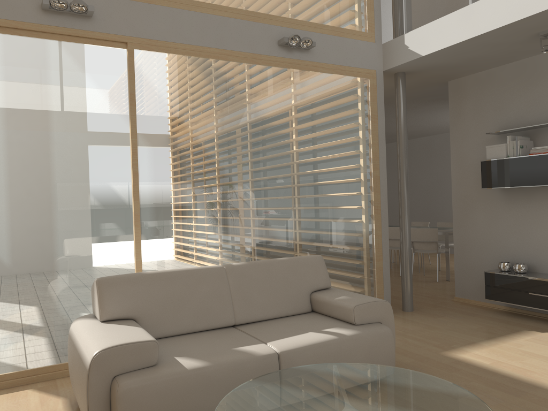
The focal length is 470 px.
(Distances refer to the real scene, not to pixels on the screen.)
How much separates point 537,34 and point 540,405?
314 centimetres

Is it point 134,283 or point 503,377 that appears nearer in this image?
point 134,283

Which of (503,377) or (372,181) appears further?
(372,181)

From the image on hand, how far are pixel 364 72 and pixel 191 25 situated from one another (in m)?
1.96

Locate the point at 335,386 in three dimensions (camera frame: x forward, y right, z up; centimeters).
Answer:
(233, 30, -89)

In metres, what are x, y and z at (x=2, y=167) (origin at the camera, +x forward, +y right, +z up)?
(3.49, -1.99, 0.28)

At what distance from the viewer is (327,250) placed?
4873 mm

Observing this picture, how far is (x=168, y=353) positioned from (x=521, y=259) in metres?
4.02

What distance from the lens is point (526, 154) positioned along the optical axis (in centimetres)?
483

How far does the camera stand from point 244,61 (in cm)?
443

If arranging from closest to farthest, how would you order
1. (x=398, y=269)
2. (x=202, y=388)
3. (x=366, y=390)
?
(x=366, y=390) → (x=202, y=388) → (x=398, y=269)

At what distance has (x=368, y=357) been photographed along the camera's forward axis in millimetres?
3090

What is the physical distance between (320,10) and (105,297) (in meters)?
3.54

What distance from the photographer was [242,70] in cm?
443

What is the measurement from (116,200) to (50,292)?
87 centimetres

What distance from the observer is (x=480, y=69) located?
17.6 ft

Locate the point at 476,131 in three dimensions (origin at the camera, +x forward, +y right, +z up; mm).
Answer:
(5525, 2352, 857)

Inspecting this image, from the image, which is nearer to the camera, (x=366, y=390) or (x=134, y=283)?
(x=366, y=390)

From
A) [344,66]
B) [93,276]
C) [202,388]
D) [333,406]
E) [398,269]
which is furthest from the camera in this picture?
[398,269]

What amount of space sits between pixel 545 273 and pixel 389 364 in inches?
104

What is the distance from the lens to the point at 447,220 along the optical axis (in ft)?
34.9

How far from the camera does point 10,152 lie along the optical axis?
11.5 ft

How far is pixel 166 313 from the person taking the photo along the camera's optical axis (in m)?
3.12
